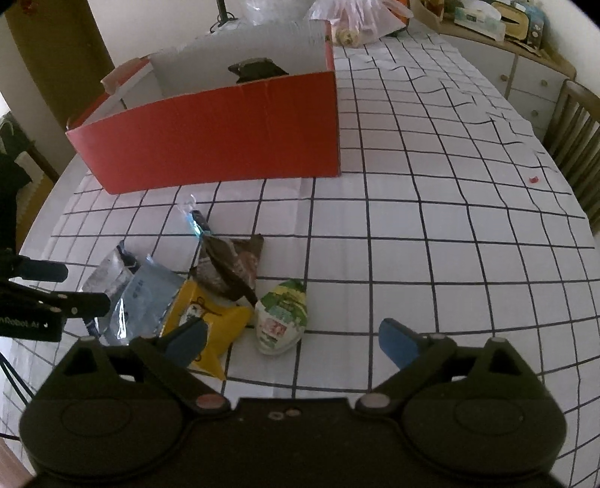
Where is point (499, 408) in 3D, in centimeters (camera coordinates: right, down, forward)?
(4.7, 3.5, 4.4)

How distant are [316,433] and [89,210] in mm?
379

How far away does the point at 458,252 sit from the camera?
200mm

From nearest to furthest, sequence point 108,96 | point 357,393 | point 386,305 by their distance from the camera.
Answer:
point 357,393 → point 386,305 → point 108,96

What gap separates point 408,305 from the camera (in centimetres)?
18.5

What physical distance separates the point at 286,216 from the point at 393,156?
0.434 ft

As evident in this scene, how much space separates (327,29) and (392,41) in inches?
14.01

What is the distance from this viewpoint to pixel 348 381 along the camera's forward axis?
164mm

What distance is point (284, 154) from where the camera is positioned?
234 millimetres

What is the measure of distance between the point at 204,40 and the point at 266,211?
0.295 meters

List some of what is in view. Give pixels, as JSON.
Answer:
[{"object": "cluttered sideboard", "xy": [506, 41]}]

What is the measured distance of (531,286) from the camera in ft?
0.567

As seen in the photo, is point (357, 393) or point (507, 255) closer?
point (357, 393)

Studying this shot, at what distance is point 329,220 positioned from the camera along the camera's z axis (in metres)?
0.231

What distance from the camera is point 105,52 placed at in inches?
65.03

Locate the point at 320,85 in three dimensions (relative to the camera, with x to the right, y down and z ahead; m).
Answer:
(0.017, -0.120, 0.172)

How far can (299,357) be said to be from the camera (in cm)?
17.6

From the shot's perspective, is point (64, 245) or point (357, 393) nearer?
point (357, 393)
